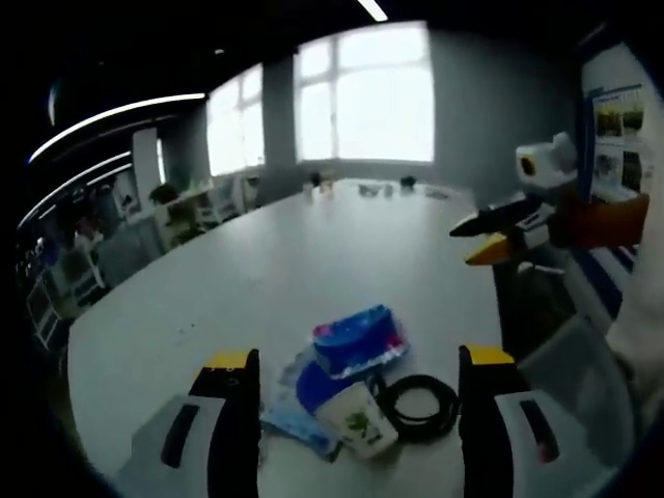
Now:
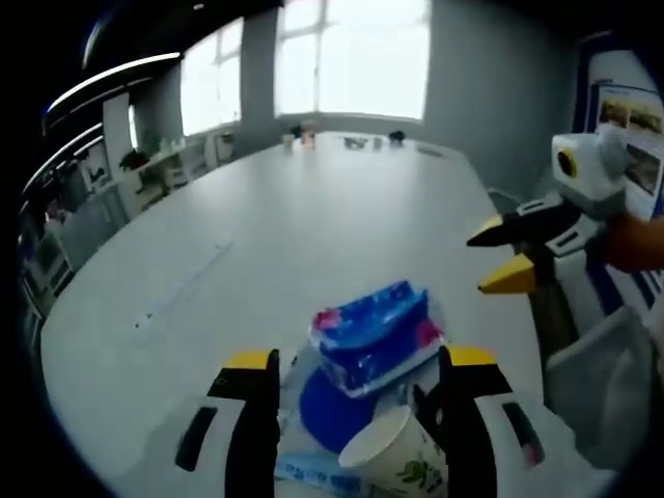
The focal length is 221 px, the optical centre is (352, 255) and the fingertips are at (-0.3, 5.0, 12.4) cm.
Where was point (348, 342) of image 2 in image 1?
[331, 342]
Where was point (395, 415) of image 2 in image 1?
[352, 386]
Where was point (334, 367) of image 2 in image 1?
[322, 359]
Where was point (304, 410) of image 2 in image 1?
[299, 388]
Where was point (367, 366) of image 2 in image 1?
[346, 359]
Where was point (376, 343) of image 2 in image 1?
[353, 343]
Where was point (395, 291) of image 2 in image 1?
[374, 310]
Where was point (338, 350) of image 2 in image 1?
[324, 346]
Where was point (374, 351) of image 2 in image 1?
[351, 348]
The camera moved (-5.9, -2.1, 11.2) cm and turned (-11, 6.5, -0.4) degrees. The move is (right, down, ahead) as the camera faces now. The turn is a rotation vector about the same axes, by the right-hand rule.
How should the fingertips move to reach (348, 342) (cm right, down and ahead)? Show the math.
Match in image 1: (331, 342)
Lens distortion: small
Corrected for the turn = (331, 342) rotated by (11, -6.5, 0.4) degrees = (307, 297)
Shift in y = 297 − 342 = -45 px
Pixels from centre = 297 − 255 = 42 px
Depth = (focal length × move down − pixels from centre × move ahead) / shift = (221 × (-2.1) − 42 × 11.2) / (-45) = (-464.1 − 470.4) / (-45) = -934.5 / (-45) = 20.8 cm
Right of the camera ≈ -0.5 cm
Down from the camera ≈ 8.7 cm
Offset = (right, down, depth) − fingertips = (-0.5, 8.7, 20.8) − (-0.3, 5.0, 12.4) = (-0.2, 3.7, 8.4) cm
Between the fingers? no
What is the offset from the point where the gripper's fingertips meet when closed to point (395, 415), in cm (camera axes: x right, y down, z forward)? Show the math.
Match in image 1: (352, 386)
Lens distortion: too large to triangulate
Depth ≈ 14.9 cm
Right of the camera ≈ 3.7 cm
Down from the camera ≈ 13.6 cm
Offset = (right, down, depth) − fingertips = (3.7, 13.6, 14.9) − (-0.3, 5.0, 12.4) = (4.0, 8.6, 2.5) cm
Between the fingers? no
